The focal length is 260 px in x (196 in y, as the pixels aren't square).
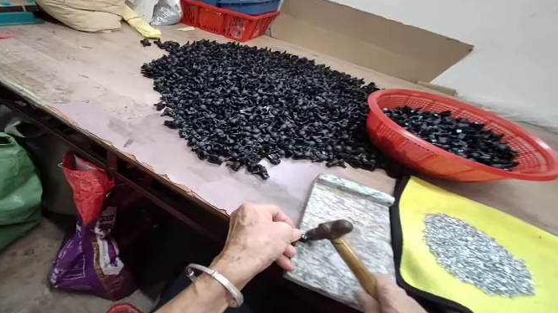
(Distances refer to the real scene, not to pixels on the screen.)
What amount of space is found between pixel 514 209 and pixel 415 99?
0.316 metres

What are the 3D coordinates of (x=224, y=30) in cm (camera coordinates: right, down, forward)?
(-19.0, -59.7, 91.4)

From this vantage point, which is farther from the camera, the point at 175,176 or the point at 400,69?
the point at 400,69

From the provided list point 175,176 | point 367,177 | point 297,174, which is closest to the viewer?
point 175,176

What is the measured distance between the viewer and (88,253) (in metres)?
0.631

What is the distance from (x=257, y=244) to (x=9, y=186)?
70.6 cm

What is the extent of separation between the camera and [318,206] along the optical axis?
40.7cm

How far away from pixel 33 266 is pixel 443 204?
1.150 m

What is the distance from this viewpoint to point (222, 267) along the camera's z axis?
0.774ft

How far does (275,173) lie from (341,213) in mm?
116

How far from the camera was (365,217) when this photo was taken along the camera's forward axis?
42.8cm

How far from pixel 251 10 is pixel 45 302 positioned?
1376mm

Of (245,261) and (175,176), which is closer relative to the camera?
(245,261)

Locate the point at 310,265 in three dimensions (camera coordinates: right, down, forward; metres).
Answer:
(0.029, 0.160, 0.324)

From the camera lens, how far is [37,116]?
19.14 inches

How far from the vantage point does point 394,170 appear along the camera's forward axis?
56.9cm

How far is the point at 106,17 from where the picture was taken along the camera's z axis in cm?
64.8

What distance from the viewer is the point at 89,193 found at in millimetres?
445

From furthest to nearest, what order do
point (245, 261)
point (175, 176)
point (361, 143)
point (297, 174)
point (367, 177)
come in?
point (361, 143)
point (367, 177)
point (297, 174)
point (175, 176)
point (245, 261)

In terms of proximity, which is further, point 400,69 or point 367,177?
point 400,69

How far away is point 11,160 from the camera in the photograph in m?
0.470

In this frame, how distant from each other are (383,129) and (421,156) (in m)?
0.079

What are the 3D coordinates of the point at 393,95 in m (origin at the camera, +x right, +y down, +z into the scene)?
(0.225, -0.173, 0.666)
